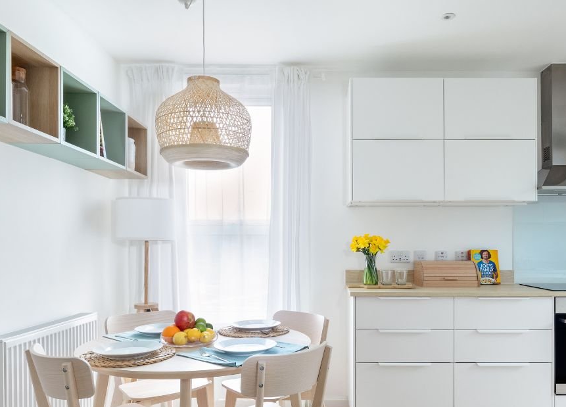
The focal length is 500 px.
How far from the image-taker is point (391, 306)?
311cm

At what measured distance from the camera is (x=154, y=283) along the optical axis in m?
3.65

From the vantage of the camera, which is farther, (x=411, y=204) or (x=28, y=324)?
(x=411, y=204)

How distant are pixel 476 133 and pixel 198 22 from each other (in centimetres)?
193

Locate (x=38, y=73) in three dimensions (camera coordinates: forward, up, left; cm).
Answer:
(236, 59, 111)

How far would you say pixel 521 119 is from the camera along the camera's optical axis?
11.0 ft

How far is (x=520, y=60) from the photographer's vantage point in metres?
3.64

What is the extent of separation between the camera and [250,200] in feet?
12.4

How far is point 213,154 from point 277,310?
1.78 meters

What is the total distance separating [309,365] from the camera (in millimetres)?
1891

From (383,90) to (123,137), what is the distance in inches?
68.3

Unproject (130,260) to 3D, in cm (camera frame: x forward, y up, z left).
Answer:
(374, -43, 114)

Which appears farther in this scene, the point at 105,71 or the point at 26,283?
the point at 105,71

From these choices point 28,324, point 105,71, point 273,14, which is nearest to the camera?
point 28,324

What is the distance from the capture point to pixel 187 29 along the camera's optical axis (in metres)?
3.20

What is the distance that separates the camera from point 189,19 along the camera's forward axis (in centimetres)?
305

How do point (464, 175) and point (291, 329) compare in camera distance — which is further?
point (464, 175)

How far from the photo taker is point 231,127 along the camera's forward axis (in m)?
2.25

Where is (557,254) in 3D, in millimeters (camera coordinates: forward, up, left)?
(3652, -386, -2068)

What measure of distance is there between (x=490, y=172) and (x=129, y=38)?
2.55 m

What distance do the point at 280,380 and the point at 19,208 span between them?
1.55m

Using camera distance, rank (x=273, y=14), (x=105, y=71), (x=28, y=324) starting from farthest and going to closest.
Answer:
(x=105, y=71), (x=273, y=14), (x=28, y=324)

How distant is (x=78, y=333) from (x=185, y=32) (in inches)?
75.8
